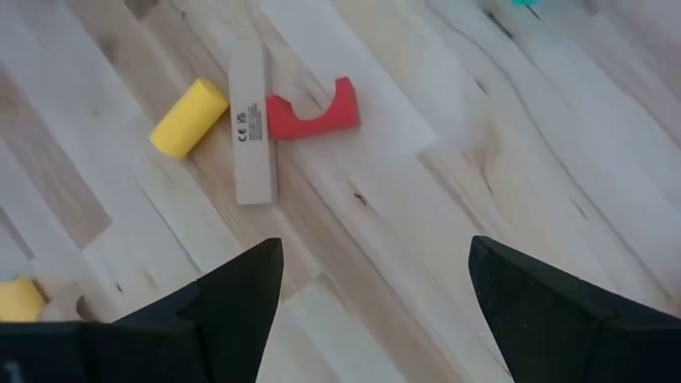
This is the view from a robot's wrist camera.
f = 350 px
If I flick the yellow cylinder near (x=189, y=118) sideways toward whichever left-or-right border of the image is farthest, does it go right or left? right
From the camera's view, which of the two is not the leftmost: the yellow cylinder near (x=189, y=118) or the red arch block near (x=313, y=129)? the red arch block
